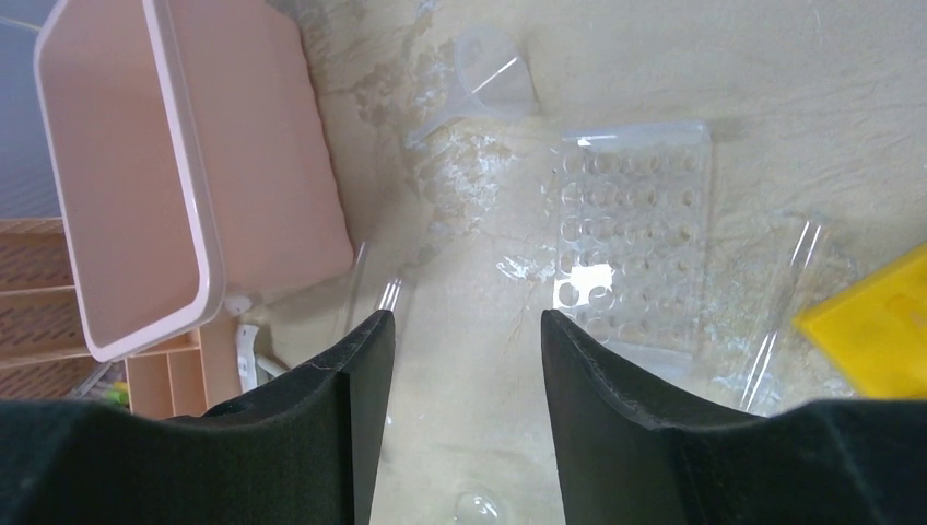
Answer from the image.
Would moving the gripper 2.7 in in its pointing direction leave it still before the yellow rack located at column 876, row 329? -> No
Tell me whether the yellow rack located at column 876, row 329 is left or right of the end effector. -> Right
